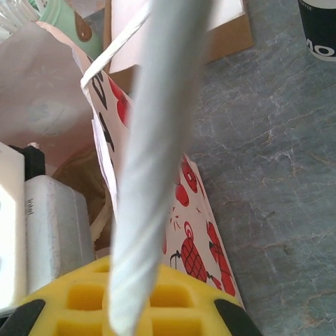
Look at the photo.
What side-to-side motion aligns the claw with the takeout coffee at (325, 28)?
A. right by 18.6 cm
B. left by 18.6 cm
A
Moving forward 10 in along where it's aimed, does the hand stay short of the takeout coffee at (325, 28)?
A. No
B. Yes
A
